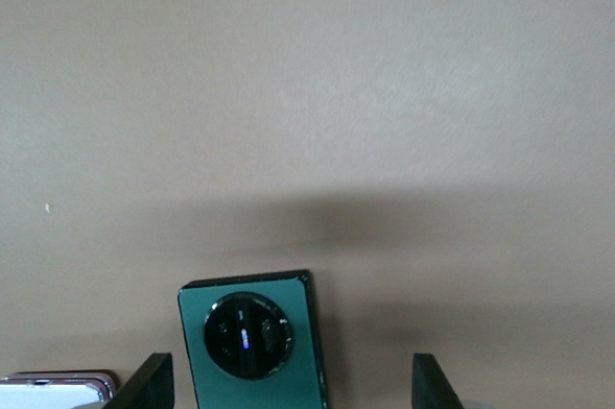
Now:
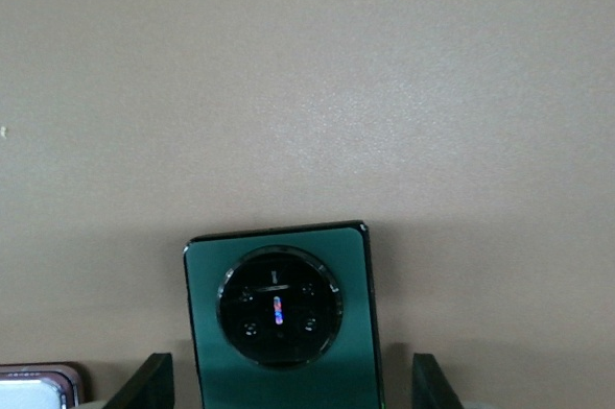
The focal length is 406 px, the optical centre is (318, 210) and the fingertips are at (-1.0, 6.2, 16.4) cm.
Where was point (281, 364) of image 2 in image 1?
[250, 376]
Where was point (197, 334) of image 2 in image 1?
[191, 354]
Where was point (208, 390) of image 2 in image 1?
[200, 395]
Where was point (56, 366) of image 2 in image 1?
[97, 374]
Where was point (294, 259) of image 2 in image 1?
[255, 302]
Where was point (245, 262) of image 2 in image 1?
[220, 304]
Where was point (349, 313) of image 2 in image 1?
[296, 342]
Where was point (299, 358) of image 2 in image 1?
[262, 372]
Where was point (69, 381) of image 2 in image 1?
[106, 386]
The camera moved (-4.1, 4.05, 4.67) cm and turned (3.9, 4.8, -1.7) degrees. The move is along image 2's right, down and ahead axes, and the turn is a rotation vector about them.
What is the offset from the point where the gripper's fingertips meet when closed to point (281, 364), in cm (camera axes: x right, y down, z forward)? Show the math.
Same point in image 1: (250, 376)
Lens distortion: small
Without the rotation = (250, 376) rotated by (-3.9, -4.8, 1.7) degrees = (206, 410)
Parallax in x = 206 − 281 = -75 px
Pixels from centre = 206 − 318 = -112 px
Depth = (focal length × move right − pixels from centre × move ahead) / parallax = (406 × (-4.1) − (-112) × 4.67) / (-75) = (-1664.6 − (-523.04)) / (-75) = -1141.56 / (-75) = 15.2 cm
Right of the camera = (x − centre x) × depth / focal length = (281 − 318) × 15.2 / 406 = -1.4 cm
Down from the camera = (y − centre y) × depth / focal length = (364 − 210) × 15.2 / 406 = 5.8 cm
Offset = (right, down, depth) − fingertips = (-1.4, 5.8, 15.2) − (-1.0, 6.2, 16.4) = (-0.4, -0.4, -1.2) cm
Is that point where the fingertips would close? yes
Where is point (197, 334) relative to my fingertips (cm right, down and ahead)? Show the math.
Same point in image 1: (191, 354)
Lens distortion: small
Without the rotation = (191, 354) rotated by (-3.9, -4.8, 1.7) degrees = (143, 386)
Parallax in x = 143 − 197 = -54 px
Pixels from centre = 143 − 318 = -175 px
Depth = (focal length × move right − pixels from centre × move ahead) / parallax = (406 × (-4.1) − (-175) × 4.67) / (-54) = (-1664.6 − (-817.25)) / (-54) = -847.35 / (-54) = 15.7 cm
Right of the camera = (x − centre x) × depth / focal length = (197 − 318) × 15.7 / 406 = -4.7 cm
Down from the camera = (y − centre y) × depth / focal length = (334 − 210) × 15.7 / 406 = 4.8 cm
Offset = (right, down, depth) − fingertips = (-4.7, 4.8, 15.7) − (-1.0, 6.2, 16.4) = (-3.7, -1.4, -0.7) cm
Is that point where the fingertips would close? maybe
